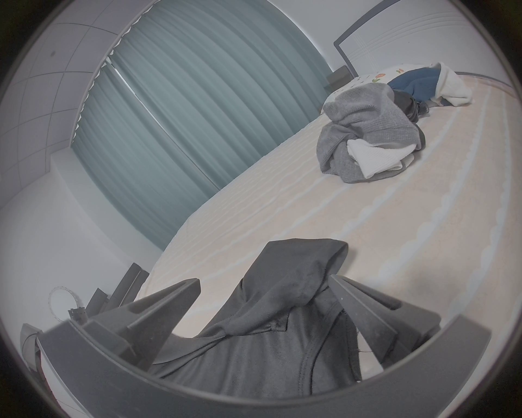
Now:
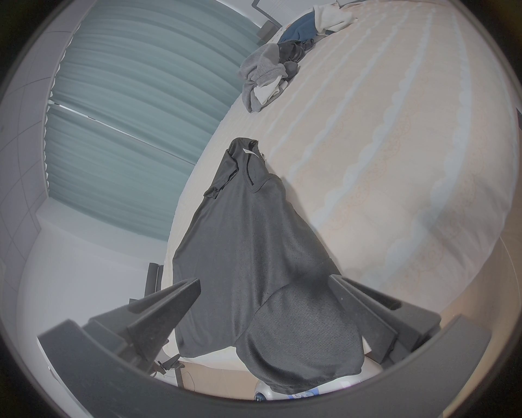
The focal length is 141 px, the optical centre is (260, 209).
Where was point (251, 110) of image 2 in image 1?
[327, 171]
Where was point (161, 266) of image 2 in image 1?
[143, 271]
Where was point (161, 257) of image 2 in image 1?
[149, 263]
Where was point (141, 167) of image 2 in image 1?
[165, 169]
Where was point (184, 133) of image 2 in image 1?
[220, 154]
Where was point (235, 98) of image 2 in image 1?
[285, 137]
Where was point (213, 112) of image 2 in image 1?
[257, 143]
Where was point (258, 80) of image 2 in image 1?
[377, 133]
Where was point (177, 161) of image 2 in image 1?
[203, 179]
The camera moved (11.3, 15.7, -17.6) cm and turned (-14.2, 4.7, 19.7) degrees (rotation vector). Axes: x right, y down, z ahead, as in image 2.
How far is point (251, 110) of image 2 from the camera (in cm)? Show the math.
Match in image 1: (327, 171)
Lens distortion: too large to triangulate
Estimated depth: about 45.3 cm
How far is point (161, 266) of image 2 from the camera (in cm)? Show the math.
Match in image 1: (143, 271)
Lens distortion: too large to triangulate
Estimated depth: about 193.7 cm
